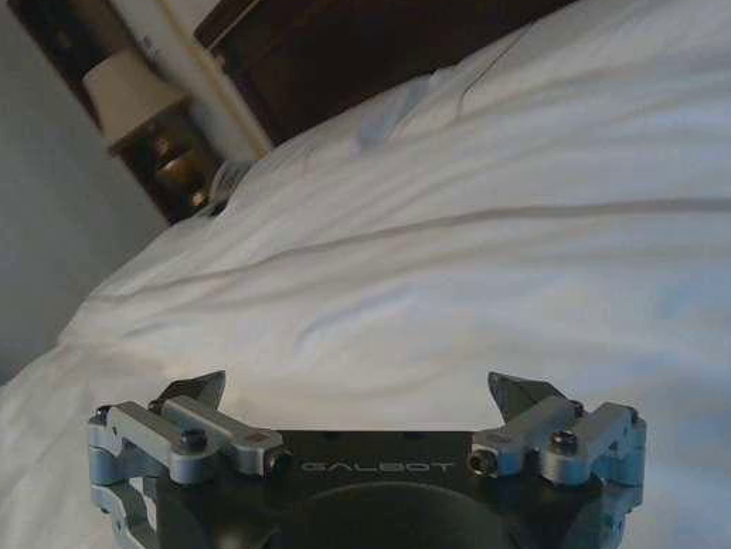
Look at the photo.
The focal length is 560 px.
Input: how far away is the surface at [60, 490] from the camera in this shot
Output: 60.3 centimetres.
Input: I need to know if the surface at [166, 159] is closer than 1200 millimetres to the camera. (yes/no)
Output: No.
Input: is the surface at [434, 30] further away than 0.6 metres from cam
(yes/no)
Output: Yes.
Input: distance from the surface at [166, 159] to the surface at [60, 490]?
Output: 197.0 centimetres.
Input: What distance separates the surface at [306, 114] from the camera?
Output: 191.3 centimetres.
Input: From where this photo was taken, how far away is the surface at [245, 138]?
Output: 227.5 centimetres.
